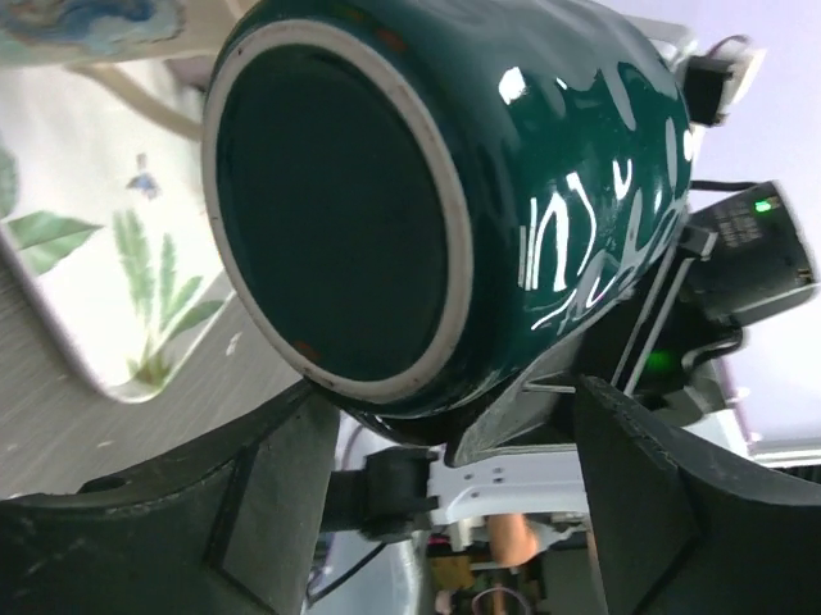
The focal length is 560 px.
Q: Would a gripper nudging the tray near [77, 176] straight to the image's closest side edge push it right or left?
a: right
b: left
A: b
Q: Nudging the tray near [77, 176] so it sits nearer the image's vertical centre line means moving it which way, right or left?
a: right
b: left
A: a
